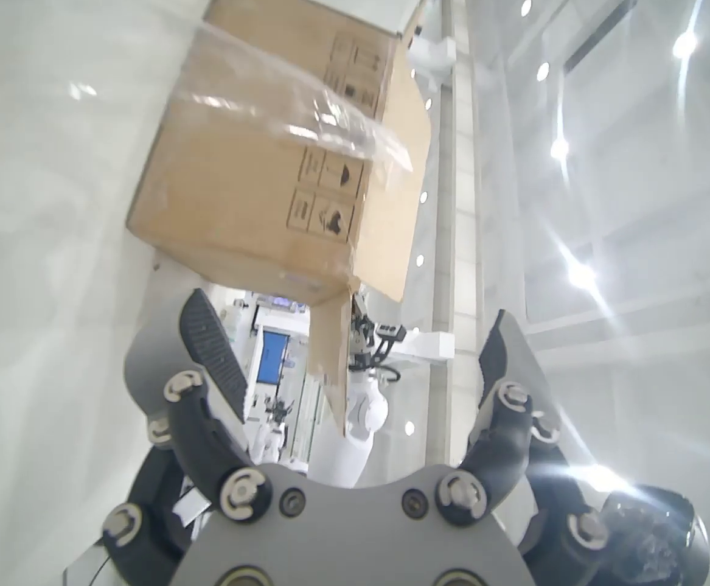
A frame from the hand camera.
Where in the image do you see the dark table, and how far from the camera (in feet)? I don't see the dark table anywhere in the frame.
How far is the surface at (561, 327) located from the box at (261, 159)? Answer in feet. 21.2 feet
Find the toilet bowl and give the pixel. I don't see the toilet bowl anywhere in the frame.
